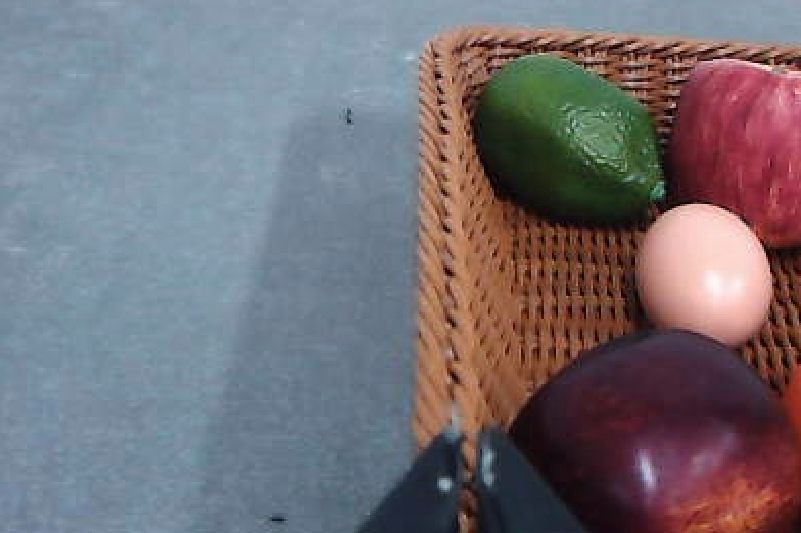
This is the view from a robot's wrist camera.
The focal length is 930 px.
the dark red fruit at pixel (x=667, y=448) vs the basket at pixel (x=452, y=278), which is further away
It would be the basket.
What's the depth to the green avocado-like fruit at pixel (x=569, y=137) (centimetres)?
Somewhere near 34.6 centimetres.
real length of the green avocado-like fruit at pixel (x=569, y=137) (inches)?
It's about 3.2 inches long.
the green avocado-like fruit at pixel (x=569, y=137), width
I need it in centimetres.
It measures about 5.8 centimetres.
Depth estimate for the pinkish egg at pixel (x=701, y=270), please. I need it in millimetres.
It's about 292 millimetres away.
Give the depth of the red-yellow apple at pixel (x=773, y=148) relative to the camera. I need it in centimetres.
It's 32.9 centimetres away.
